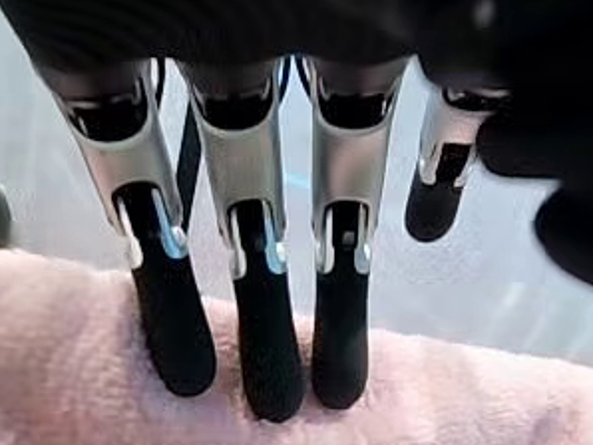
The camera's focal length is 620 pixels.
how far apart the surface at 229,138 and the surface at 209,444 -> ~8.2 cm.
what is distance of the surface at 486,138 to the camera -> ~6.4 cm.
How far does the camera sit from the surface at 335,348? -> ~15.7 cm.
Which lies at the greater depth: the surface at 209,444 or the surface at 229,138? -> The surface at 209,444.
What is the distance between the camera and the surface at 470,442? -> ~18.0 cm.
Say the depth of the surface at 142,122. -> ~12.1 cm.
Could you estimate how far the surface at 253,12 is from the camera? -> ~8.2 cm.
